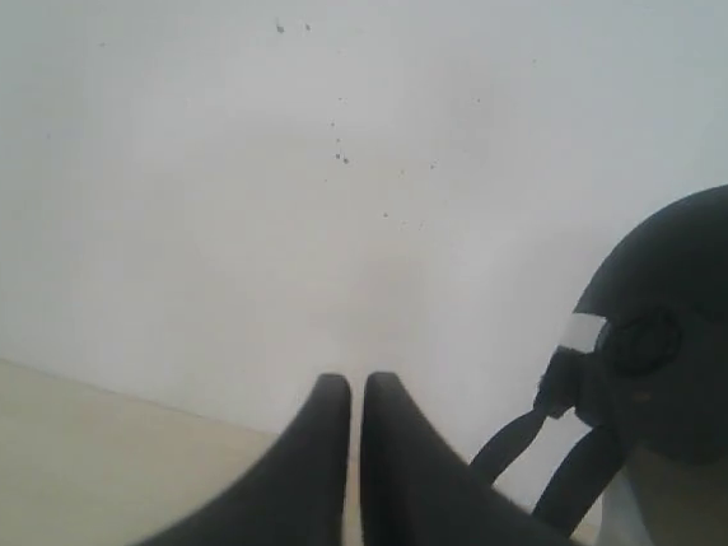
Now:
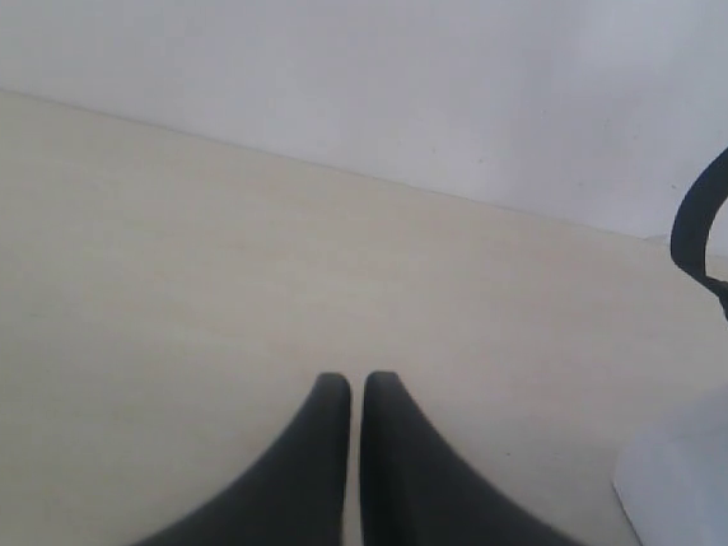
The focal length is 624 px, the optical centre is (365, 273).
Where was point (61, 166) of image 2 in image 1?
out of view
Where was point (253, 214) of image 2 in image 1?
[76, 461]
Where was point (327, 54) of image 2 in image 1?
[181, 305]
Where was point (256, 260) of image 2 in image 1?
[68, 516]
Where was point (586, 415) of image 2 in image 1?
out of view
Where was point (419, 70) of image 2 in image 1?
[266, 327]
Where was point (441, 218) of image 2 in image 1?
hidden
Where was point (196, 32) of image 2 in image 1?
[52, 274]
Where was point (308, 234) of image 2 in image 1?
[133, 486]
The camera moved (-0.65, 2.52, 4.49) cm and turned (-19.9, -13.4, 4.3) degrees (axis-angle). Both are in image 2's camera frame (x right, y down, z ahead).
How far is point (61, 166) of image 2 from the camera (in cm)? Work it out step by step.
Same point in image 1: out of view, so can't triangulate
Depth ≈ 57.9 cm
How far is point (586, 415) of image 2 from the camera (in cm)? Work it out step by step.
Same point in image 1: out of view, so can't triangulate
Depth ≈ 45.7 cm
